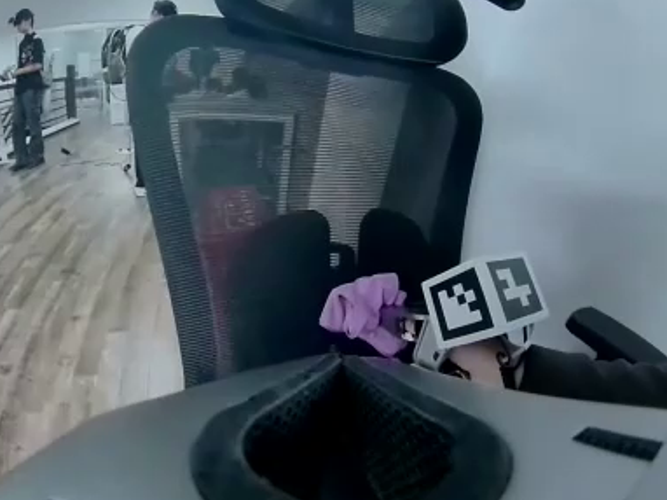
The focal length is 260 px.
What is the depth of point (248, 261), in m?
0.310
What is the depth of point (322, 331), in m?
0.365
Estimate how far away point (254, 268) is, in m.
0.314
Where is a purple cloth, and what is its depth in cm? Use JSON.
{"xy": [351, 308], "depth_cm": 35.2}
